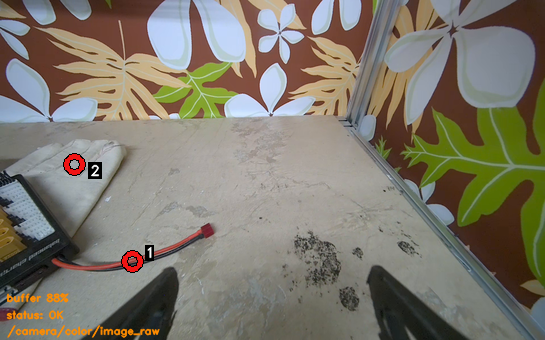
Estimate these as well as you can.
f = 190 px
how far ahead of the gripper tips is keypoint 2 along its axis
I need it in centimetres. 19.1
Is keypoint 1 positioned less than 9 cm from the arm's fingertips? No
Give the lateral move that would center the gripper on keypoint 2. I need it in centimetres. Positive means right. -28.2
